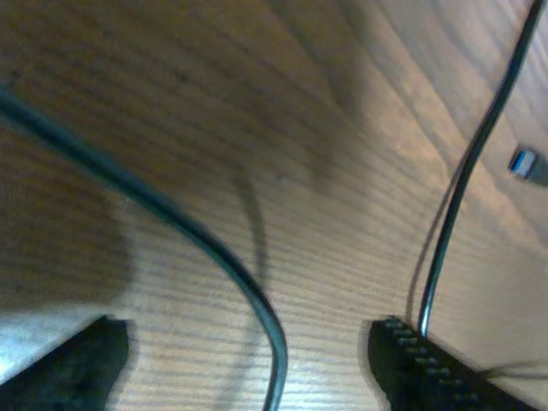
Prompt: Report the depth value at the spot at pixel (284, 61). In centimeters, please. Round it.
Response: 11

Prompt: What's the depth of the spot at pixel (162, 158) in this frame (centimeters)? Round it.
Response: 10

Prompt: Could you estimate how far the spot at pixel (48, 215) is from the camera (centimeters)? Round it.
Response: 9

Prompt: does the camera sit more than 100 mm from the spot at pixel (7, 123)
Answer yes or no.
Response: No.

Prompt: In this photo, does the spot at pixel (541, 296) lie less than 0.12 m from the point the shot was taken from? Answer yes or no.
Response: No.

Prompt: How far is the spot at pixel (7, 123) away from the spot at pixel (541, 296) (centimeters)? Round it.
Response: 37

